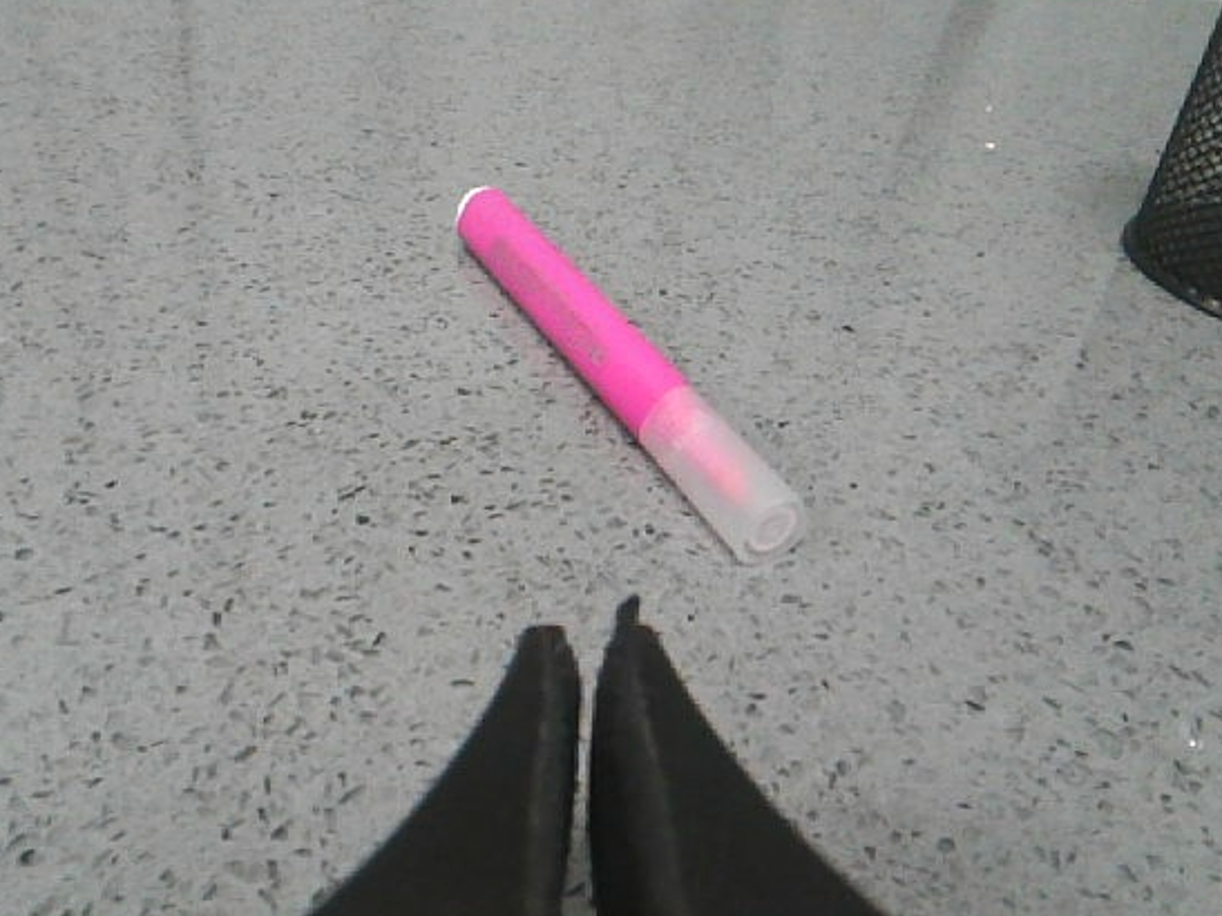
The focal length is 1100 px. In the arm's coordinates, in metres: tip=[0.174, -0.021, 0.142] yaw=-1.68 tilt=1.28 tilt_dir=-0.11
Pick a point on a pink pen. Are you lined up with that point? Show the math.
Pink pen: pixel (619, 367)
Spot straight below the gripper: (573, 910)
Offset right in the image ≈ 0.007 m
Offset up in the image ≈ 0.111 m
Image right, in the arm's axes = (cos(yaw), sin(yaw)) = (cos(-1.68), sin(-1.68)) = (-0.109, -0.994)
Image up, in the arm's axes = (-sin(yaw), cos(yaw)) = (0.994, -0.109)
Move = offset right × image right + offset up × image up = 0.007 × (-0.109, -0.994) + 0.111 × (0.994, -0.109) = (0.110, -0.019) m
Target = tip + move = (0.174, -0.021) + (0.110, -0.019) = (0.284, -0.040) m
Distance to move = √(0.110² + (-0.019)²) = 0.112 m
Lined up (within 0.02 m)? 0.112 ≥ 0.02, so no
